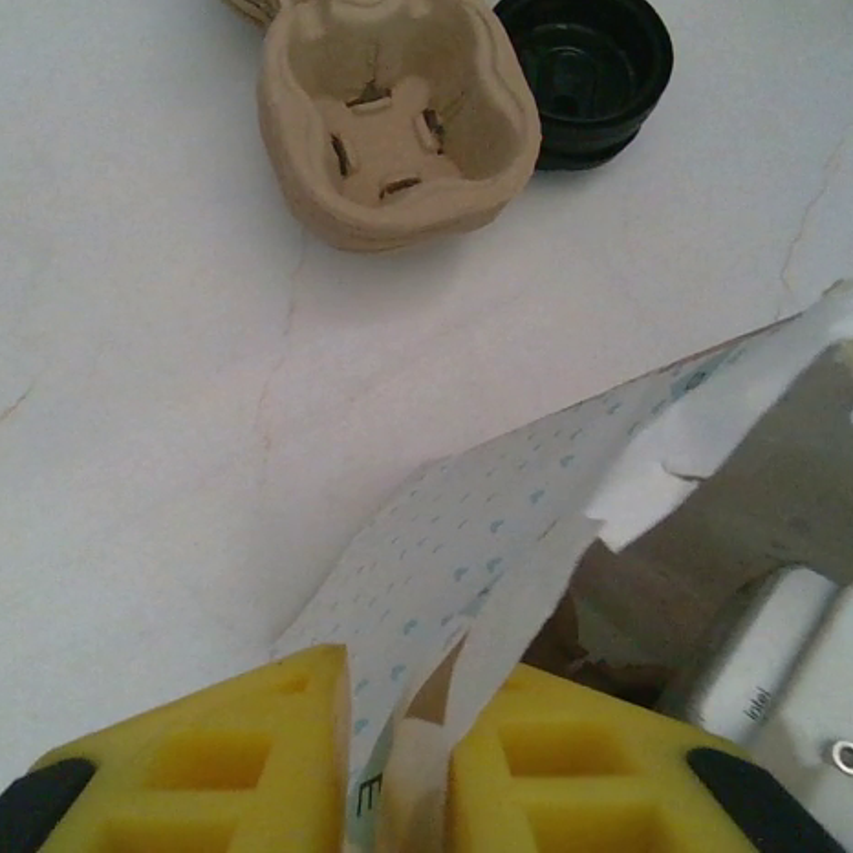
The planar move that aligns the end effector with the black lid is ten centimetres to the right and eight centimetres up.
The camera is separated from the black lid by thirty-six centimetres.
